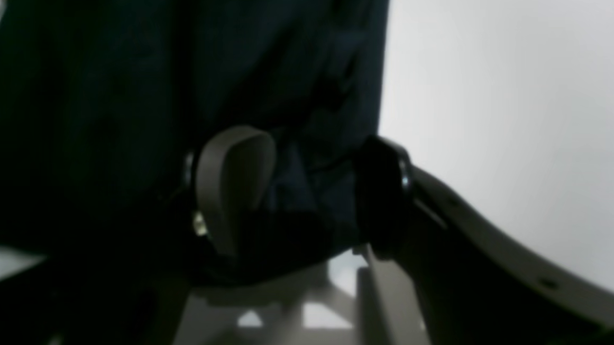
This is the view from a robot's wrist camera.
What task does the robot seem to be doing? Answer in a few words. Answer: Handling or folding dark cloth
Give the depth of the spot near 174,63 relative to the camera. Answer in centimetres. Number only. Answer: 12.9
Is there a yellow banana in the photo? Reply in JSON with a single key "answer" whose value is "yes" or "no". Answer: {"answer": "no"}
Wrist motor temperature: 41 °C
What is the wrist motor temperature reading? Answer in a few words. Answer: 41 °C
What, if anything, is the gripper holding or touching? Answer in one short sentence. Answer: The gripper seems to be touching a piece of dark fabric.
